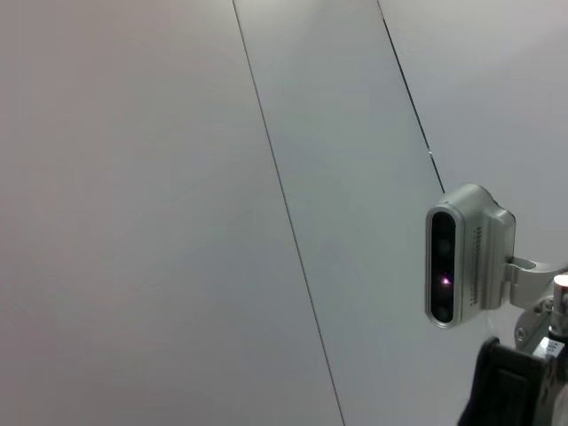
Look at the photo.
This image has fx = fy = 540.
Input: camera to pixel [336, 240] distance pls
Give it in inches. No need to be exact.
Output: 26 in.
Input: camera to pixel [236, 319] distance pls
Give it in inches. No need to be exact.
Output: 20 in.
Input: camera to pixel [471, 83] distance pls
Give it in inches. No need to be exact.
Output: 32 in.
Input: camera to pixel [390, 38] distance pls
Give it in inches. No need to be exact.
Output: 35 in.
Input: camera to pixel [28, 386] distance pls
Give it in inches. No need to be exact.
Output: 15 in.
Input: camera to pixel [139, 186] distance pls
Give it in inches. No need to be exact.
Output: 19 in.
